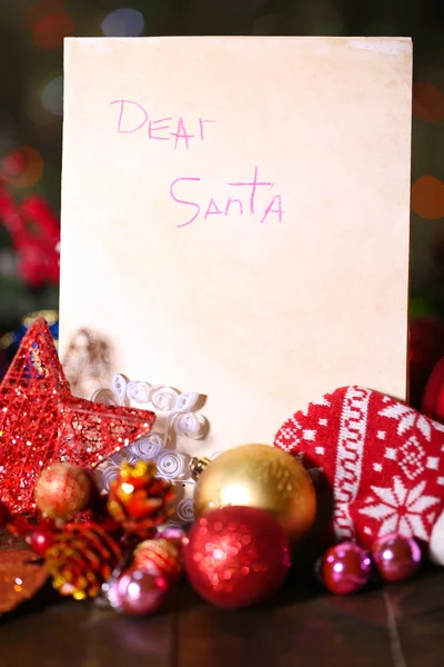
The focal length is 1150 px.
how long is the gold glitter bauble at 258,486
0.065 m.
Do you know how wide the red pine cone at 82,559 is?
0.037 m.
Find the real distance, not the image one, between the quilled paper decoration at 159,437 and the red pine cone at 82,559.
0.128 m.
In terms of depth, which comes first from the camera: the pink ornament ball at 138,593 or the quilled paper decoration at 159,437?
The pink ornament ball.
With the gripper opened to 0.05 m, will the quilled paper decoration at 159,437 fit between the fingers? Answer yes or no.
No.
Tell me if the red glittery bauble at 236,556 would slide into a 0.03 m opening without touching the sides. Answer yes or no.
No.
